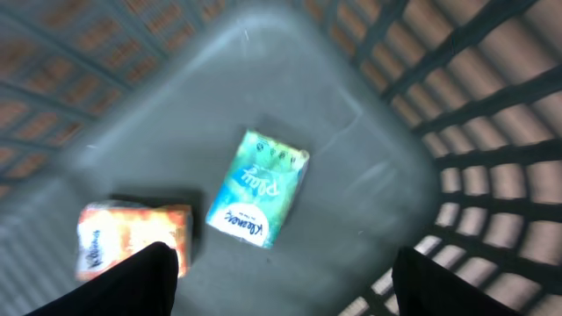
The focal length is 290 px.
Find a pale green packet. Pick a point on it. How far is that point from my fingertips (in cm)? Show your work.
Where the fingertips would meet: at (279, 260), depth ≈ 9.5 cm
Pale green packet: at (248, 211), depth ≈ 20.4 cm
Forward = object depth - fingertip depth = 20.4 - 9.5 = 10.9 cm
Right of the fingertips ≈ -2.3 cm
Down from the fingertips ≈ 0.3 cm
Distance = sqrt(forward^2 + right^2 + down^2) = sqrt(10.9^2 + (-2.3)^2 + 0.3^2) = 11.1 cm
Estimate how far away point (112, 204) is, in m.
0.21
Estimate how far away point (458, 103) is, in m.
0.16
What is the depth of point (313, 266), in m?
0.23
